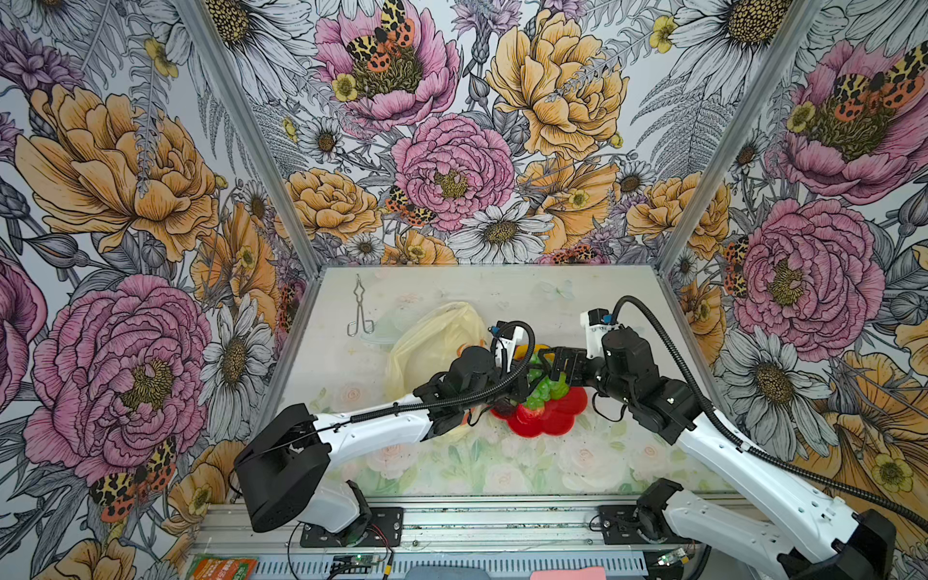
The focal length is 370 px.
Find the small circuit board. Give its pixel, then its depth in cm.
(354, 560), 71.9 cm
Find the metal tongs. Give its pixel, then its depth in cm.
(358, 291), 117.9 cm
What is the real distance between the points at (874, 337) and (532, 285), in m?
0.76
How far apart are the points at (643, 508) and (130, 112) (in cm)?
111.9
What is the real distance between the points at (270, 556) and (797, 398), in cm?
111.3
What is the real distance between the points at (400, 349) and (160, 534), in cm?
54.6
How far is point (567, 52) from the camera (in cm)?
80.5
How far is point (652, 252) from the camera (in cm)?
124.6
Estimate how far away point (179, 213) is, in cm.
70.3
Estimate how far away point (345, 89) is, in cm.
85.3
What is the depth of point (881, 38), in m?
0.61
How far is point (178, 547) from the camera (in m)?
0.70
